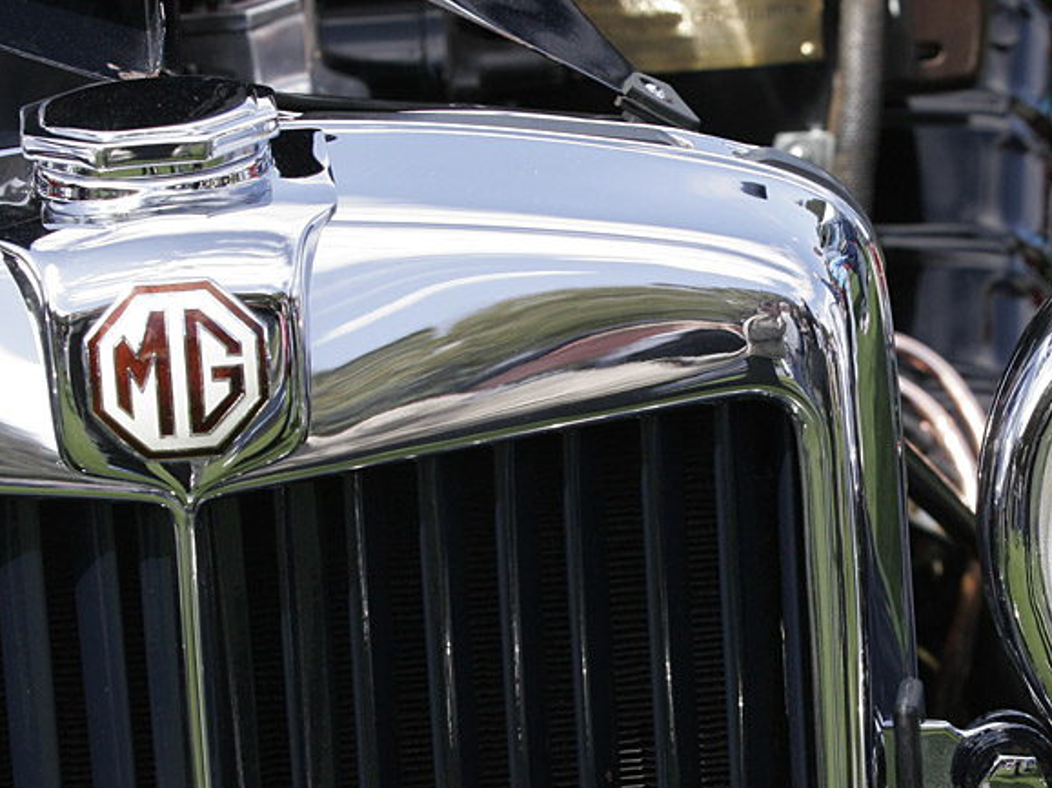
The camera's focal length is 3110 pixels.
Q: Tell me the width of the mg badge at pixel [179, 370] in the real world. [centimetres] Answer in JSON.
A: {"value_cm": 5.0}
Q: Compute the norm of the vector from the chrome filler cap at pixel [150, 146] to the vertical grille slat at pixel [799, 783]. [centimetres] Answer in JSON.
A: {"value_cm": 27.4}
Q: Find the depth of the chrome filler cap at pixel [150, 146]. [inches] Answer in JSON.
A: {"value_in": 35.0}
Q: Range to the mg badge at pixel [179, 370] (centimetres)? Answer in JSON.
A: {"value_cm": 87.1}
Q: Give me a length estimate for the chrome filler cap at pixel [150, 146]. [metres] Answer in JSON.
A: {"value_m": 0.072}
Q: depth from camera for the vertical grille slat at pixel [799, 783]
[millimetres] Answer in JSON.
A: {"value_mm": 965}
